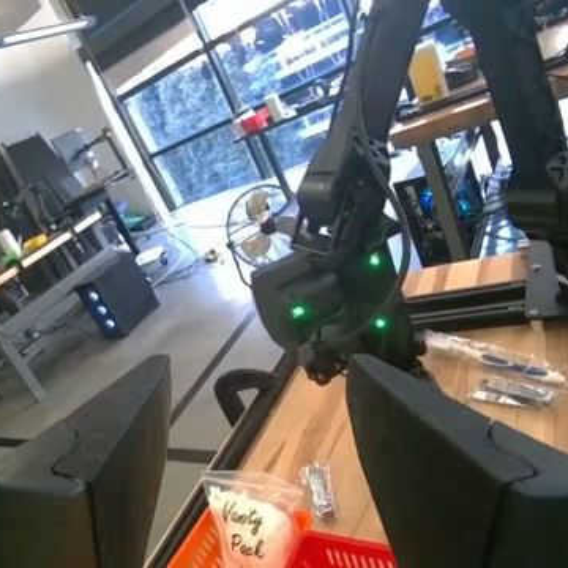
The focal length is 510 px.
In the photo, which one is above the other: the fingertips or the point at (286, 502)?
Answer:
The fingertips.
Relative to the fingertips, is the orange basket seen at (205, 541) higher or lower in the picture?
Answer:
Lower.
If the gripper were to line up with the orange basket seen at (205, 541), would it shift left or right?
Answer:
Left.
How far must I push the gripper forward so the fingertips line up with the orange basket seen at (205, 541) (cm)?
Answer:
27.2 cm.
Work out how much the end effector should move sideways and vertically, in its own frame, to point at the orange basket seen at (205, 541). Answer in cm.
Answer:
Left by 2.5 cm / down by 33.2 cm.
